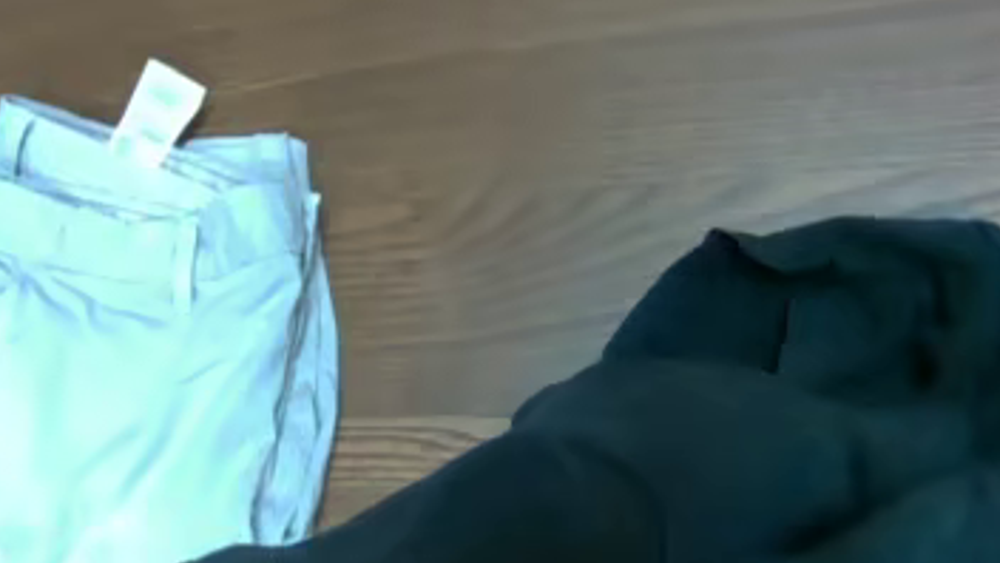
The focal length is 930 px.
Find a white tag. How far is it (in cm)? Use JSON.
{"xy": [160, 106], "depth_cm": 53.7}
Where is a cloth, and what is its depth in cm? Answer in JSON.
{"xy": [848, 544], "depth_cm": 37.9}
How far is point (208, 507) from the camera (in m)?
0.47
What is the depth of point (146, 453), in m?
0.48
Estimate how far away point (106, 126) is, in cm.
55.9
